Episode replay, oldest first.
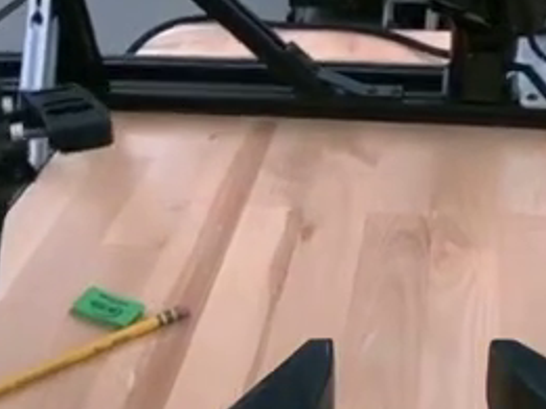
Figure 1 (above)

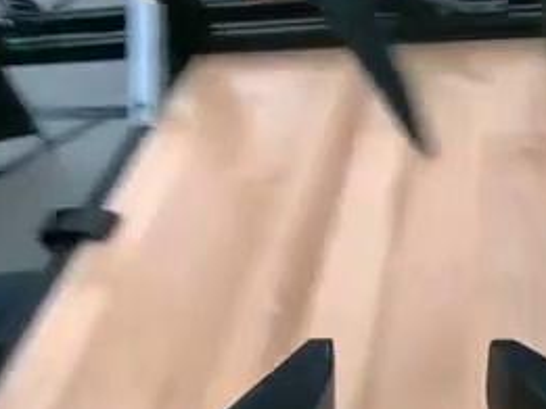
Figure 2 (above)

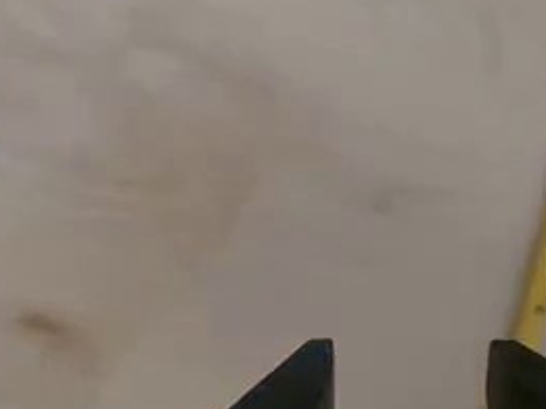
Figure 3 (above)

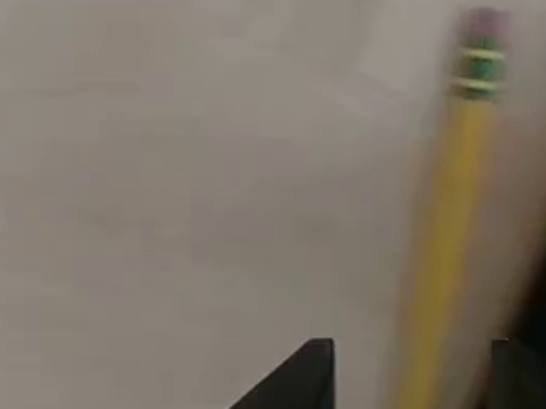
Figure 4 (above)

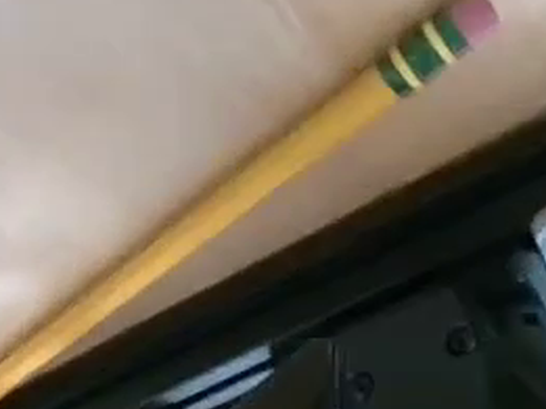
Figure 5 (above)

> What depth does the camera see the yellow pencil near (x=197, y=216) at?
Roughly 0.134 m
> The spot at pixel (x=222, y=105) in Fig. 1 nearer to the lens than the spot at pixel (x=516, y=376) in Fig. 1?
No
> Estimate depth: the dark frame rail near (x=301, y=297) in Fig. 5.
Roughly 0.157 m
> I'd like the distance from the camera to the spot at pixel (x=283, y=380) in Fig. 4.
Roughly 0.087 m
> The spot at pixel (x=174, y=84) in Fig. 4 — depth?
Roughly 0.143 m
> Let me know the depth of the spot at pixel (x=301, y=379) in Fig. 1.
Roughly 0.086 m
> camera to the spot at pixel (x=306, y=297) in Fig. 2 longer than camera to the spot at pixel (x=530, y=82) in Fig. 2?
No
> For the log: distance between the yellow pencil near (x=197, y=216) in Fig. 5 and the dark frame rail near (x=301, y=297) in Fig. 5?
Roughly 0.037 m
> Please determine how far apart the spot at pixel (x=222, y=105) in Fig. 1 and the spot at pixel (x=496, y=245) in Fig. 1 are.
Roughly 0.284 m
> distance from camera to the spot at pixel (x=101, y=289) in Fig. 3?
Roughly 0.187 m
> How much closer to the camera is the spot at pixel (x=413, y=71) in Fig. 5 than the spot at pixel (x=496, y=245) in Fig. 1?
0.340 m
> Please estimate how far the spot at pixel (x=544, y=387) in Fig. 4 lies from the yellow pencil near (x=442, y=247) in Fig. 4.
Roughly 0.087 m
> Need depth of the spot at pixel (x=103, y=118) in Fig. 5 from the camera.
Roughly 0.113 m
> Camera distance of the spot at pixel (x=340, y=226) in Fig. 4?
Roughly 0.158 m
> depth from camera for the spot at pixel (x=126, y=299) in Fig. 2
Roughly 0.446 m
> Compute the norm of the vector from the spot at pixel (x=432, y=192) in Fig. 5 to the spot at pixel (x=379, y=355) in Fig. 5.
Roughly 0.038 m
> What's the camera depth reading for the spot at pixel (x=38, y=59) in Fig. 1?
Roughly 0.586 m
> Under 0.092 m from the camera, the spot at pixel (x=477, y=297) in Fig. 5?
No
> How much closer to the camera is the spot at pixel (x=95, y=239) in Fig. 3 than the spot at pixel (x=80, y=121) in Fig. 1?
0.150 m
